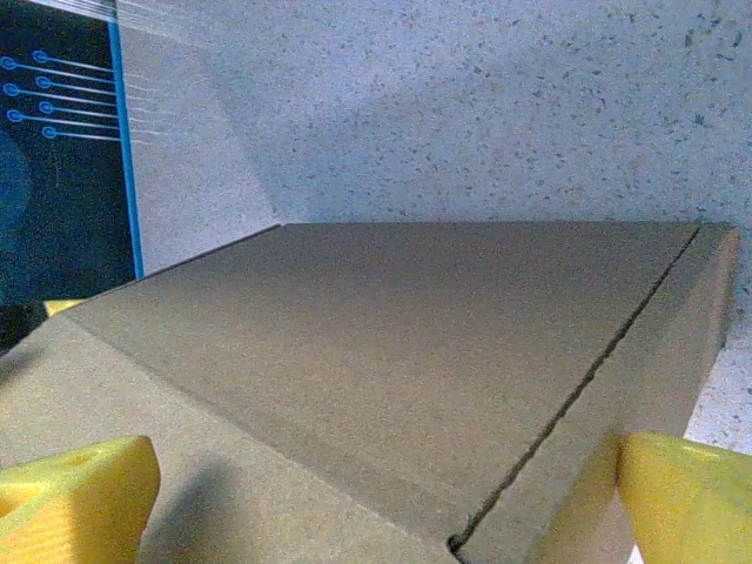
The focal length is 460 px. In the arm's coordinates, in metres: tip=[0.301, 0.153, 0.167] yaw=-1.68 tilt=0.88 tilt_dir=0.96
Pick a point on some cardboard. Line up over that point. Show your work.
Cardboard: at (384, 393)
Spot straight below the gripper: (384, 457)
Error right in the picture ≈ -0.011 m
Error up in the picture ≈ 0.009 m
Picture right, in the arm's axes = (cos(yaw), sin(yaw)) = (cos(-1.68), sin(-1.68)) = (-0.109, -0.994)
Picture up, in the arm's axes = (-sin(yaw), cos(yaw)) = (0.994, -0.109)
Move = error right × picture right + error up × picture up = -0.011 × (-0.109, -0.994) + 0.009 × (0.994, -0.109) = (0.010, 0.010) m
New position = tip + move = (0.301, 0.153) + (0.010, 0.010) = (0.311, 0.163) m
Distance to move = √(0.010² + 0.010²) = 0.014 m
Already lined up (within 0.02 m)? 0.014 < 0.02, so yes
